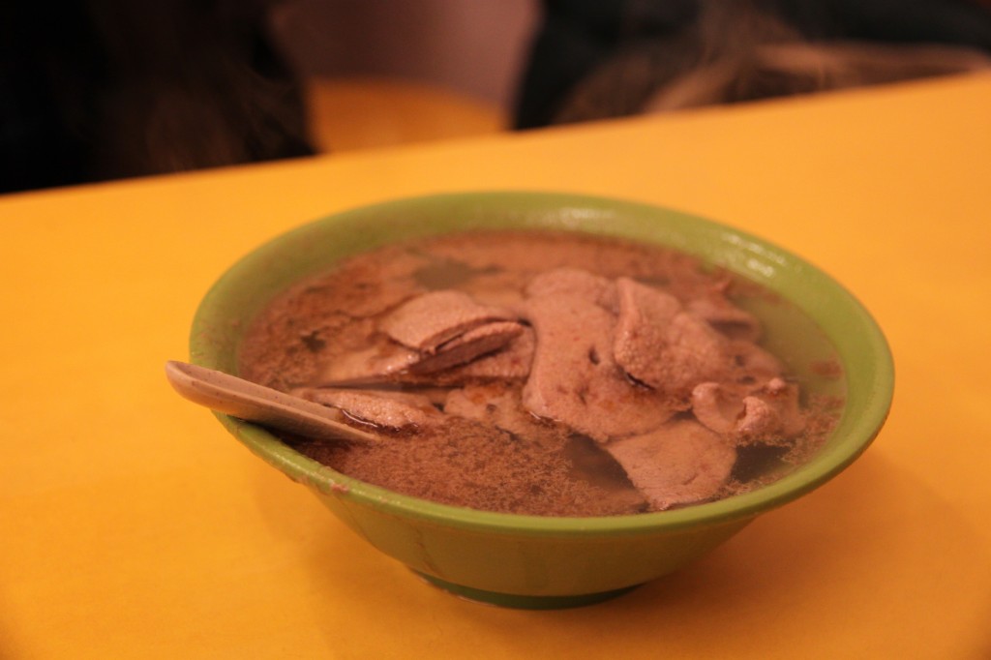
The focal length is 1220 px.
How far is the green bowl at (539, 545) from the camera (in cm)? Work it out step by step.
Edge pixels: (189, 360), (893, 360)
Physical size: about 18.2 cm
Size in the image = 893 - 189 = 704 px
Depth = focal length * physical size / size in the image = 1220 * 18.2 / 704 = 31.5 cm
